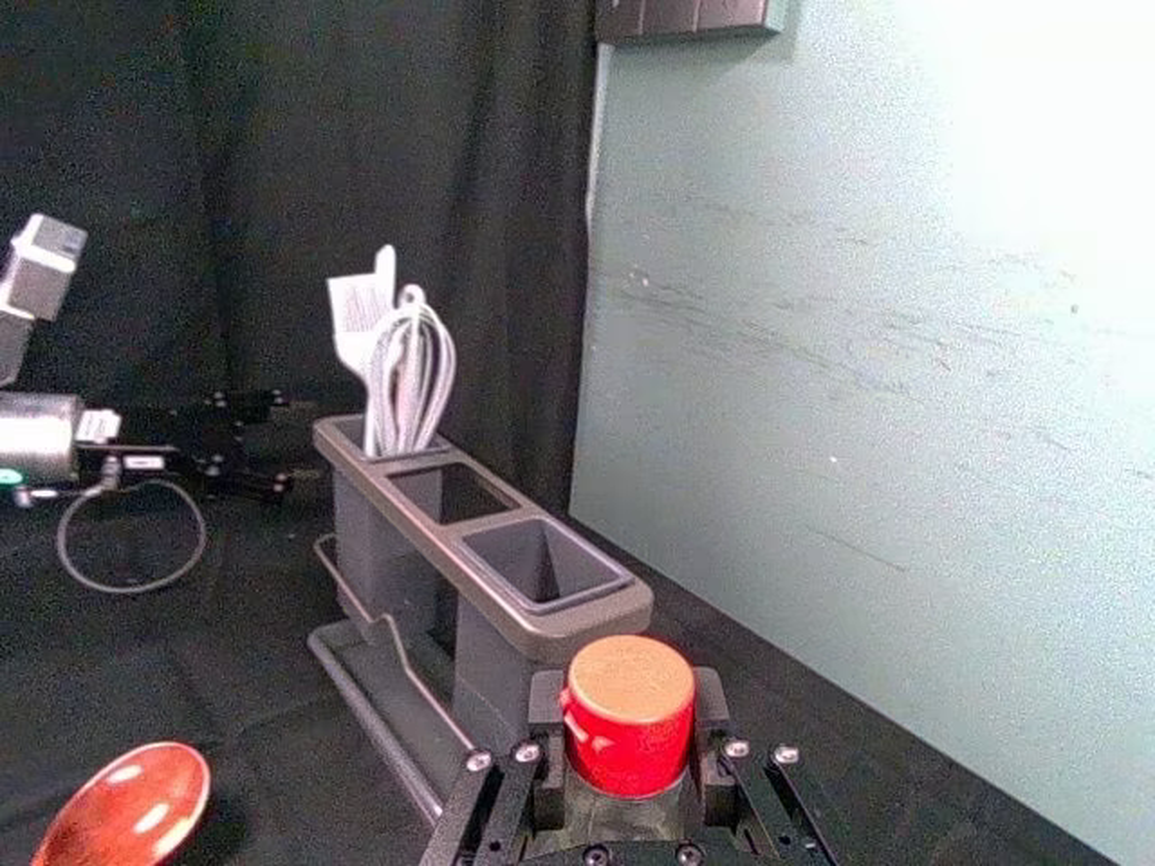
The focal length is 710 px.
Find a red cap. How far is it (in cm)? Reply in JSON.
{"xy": [630, 717], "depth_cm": 13.2}
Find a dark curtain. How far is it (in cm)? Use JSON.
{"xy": [327, 163], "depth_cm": 87.0}
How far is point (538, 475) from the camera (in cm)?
111.5
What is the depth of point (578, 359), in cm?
106.8
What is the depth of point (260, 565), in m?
0.549
